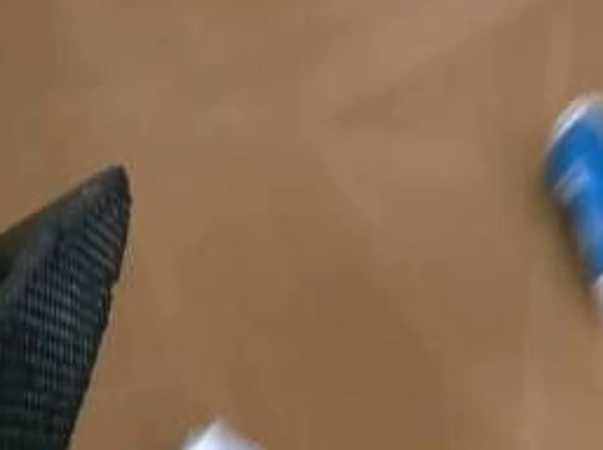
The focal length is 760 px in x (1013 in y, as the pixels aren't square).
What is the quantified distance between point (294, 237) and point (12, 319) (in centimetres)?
48.1

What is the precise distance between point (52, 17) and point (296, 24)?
25.3 centimetres

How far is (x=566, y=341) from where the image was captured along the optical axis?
48.1 centimetres

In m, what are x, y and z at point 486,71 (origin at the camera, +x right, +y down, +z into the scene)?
(0.161, -0.100, 0.637)

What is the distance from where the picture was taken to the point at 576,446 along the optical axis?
1.443 ft

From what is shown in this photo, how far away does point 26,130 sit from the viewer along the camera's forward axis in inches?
26.73

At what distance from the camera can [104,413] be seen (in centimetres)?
50.7

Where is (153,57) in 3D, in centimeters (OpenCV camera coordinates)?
(-13.6, -11.8, 71.2)

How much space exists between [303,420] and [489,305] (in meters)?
0.138

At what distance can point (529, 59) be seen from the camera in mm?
637

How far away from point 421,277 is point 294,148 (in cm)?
14.8

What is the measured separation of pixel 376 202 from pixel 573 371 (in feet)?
0.578

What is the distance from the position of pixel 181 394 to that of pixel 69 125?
259 millimetres

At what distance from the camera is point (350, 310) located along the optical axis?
52.0 cm

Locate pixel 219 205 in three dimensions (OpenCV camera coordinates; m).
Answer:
(-0.062, -0.013, 0.594)

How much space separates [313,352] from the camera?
0.506m

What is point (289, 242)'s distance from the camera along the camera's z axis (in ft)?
1.846

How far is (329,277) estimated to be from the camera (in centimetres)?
53.9
